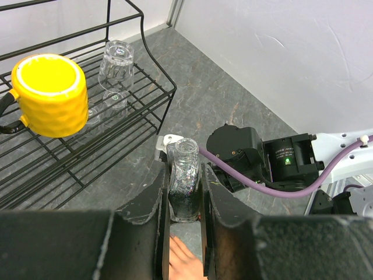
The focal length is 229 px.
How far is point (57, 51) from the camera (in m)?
0.548
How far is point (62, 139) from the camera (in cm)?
34.6
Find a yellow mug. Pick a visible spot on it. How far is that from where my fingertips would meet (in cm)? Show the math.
Where the fingertips would meet: at (187, 169), depth ≈ 14.9 cm
Yellow mug: at (49, 93), depth ≈ 27.4 cm
Forward = object depth - fingertip depth = 27.4 - 14.9 = 12.5 cm
Right of the fingertips ≈ -16.8 cm
Down from the fingertips ≈ -7.6 cm
Total distance = sqrt(forward^2 + right^2 + down^2) = sqrt(12.5^2 + (-16.8)^2 + (-7.6)^2) = 22.3 cm
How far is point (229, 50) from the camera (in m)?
0.795
